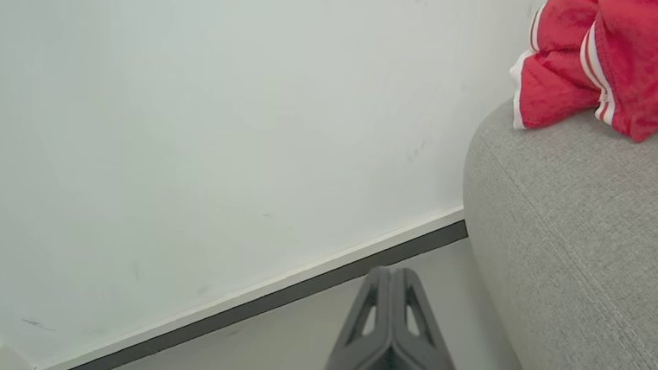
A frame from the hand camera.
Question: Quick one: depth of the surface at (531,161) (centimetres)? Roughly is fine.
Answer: 33cm

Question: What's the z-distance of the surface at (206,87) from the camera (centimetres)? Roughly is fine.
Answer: 69cm

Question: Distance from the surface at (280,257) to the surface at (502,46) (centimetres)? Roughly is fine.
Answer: 53cm

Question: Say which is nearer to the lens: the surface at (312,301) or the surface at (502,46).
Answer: The surface at (502,46)

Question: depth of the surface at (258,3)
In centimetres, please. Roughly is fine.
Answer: 63cm

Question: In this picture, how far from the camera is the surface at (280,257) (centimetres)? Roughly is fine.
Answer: 83cm

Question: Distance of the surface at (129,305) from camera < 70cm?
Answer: No

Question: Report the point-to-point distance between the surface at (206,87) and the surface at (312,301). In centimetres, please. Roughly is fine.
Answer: 44cm

